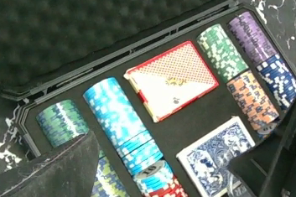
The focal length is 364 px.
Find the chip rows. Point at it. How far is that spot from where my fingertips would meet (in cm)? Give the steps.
Where the fingertips would meet: pixel (196, 143), depth ≈ 14.9 cm
Chip rows: pixel (254, 101), depth ≈ 43.8 cm
Ahead = object depth - fingertip depth = 43.8 - 14.9 = 28.9 cm
Right of the fingertips ≈ 6.5 cm
Down from the fingertips ≈ -1.6 cm
Straight-line distance = sqrt(ahead^2 + right^2 + down^2) = sqrt(28.9^2 + 6.5^2 + (-1.6)^2) = 29.7 cm
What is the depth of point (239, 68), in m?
0.441
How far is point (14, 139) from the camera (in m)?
0.392
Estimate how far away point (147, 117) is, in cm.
39.9
